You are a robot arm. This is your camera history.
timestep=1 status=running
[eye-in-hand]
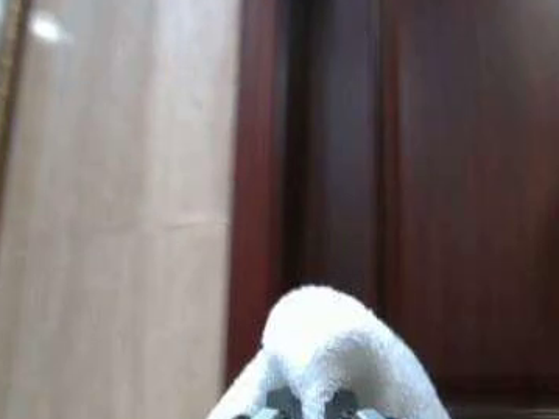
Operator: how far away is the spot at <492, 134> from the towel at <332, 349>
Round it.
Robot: About 26 in.
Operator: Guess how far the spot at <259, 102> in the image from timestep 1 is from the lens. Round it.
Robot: About 31 in.
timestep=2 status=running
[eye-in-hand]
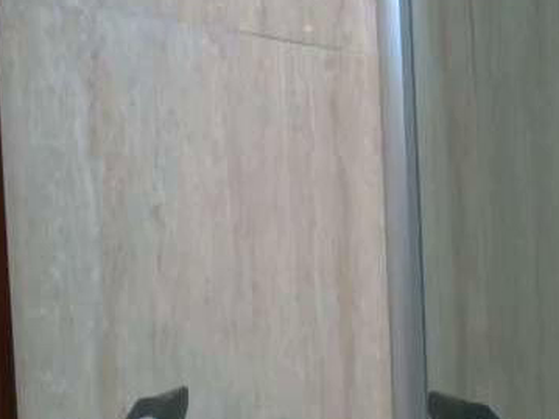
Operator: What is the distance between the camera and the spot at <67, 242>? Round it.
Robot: About 20 in.
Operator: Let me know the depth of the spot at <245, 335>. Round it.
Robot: About 24 in.
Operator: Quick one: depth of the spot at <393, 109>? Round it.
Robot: About 29 in.
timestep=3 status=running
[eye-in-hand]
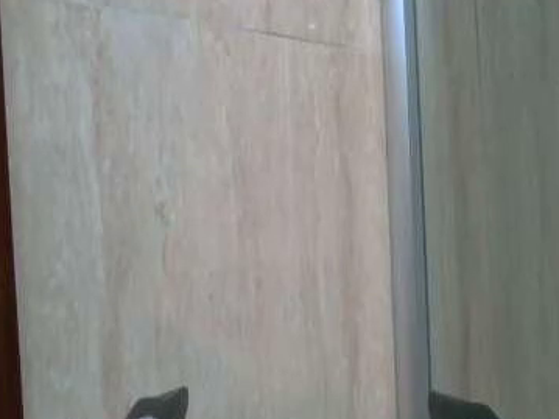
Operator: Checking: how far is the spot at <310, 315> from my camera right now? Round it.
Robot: About 26 in.
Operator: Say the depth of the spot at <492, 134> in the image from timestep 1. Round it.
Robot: About 30 in.
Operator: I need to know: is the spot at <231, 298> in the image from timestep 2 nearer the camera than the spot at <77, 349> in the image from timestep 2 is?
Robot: No.
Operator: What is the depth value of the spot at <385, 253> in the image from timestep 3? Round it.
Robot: About 29 in.
